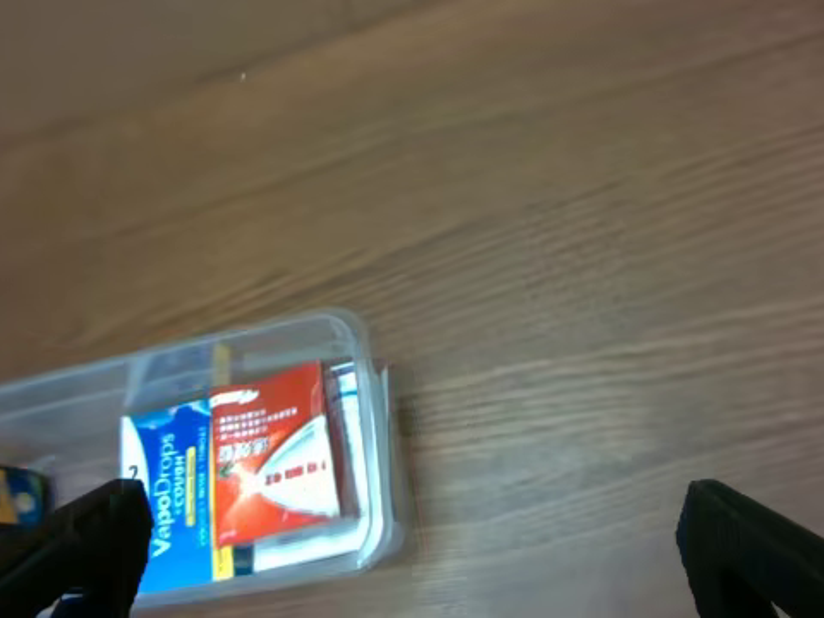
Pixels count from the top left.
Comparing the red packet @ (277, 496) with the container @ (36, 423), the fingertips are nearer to the red packet.
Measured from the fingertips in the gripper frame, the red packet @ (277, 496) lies 6.9 cm to the left, 14.1 cm down and 15.2 cm forward.
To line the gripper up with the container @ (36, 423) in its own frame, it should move 25.8 cm to the left and 16.1 cm down.
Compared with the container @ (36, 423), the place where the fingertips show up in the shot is lower.
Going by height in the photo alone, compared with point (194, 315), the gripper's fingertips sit lower.
